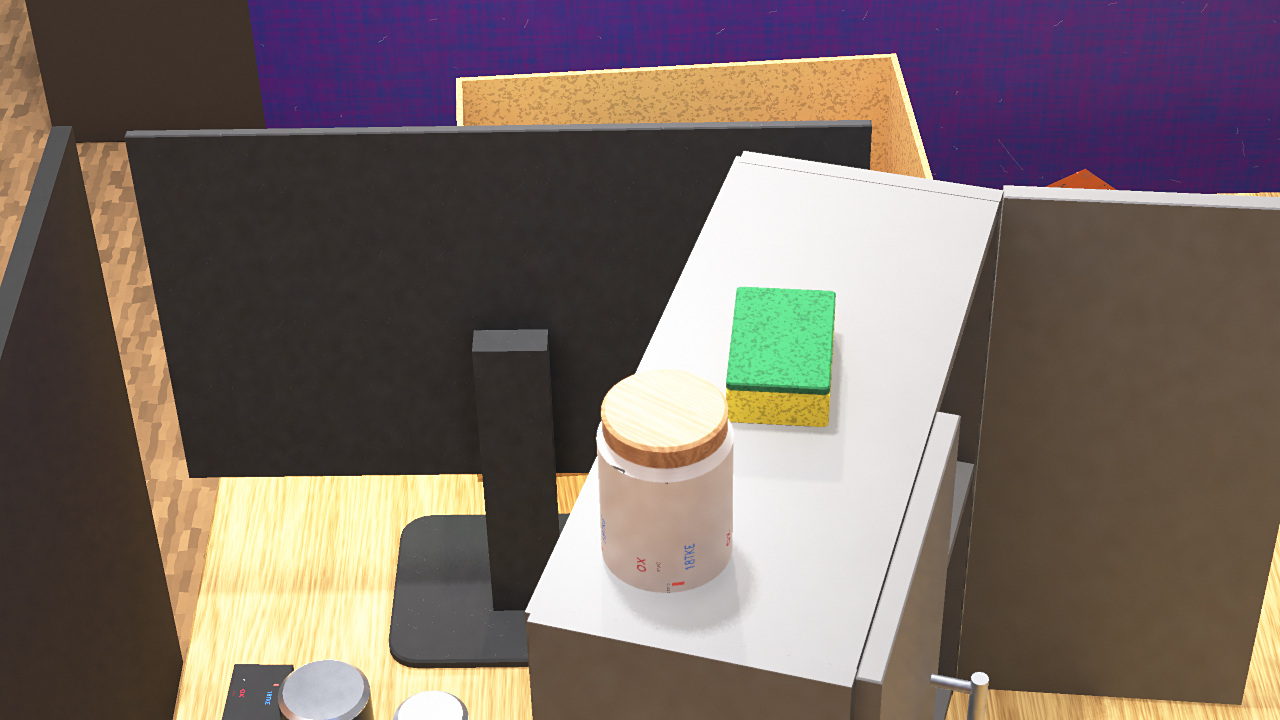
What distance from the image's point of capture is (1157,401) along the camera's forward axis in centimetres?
162.8

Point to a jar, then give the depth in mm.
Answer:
(665, 481), 1200 mm

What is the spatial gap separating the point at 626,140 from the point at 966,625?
0.463m

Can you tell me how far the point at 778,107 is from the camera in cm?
215.8

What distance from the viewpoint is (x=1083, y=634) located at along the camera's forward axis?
177.9 centimetres

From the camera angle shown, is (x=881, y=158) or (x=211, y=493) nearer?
(x=881, y=158)

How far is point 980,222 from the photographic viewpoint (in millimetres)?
1511

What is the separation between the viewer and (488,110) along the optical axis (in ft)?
7.011

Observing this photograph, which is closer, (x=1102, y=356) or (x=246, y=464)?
(x=1102, y=356)

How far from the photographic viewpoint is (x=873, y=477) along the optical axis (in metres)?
1.326

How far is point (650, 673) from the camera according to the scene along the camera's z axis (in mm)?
1241

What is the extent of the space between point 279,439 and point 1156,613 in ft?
2.227

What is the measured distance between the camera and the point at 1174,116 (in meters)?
2.411

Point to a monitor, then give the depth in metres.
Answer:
[431, 318], 1.736 metres

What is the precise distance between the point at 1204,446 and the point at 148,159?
767 mm

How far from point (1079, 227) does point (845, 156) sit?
18.5 centimetres

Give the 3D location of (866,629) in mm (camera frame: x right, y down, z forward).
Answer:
(119, 142, 1235)

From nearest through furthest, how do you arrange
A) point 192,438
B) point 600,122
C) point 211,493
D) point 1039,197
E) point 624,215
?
point 1039,197
point 624,215
point 192,438
point 600,122
point 211,493

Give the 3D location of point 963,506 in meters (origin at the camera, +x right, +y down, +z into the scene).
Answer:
(0.227, 0.103, 1.650)
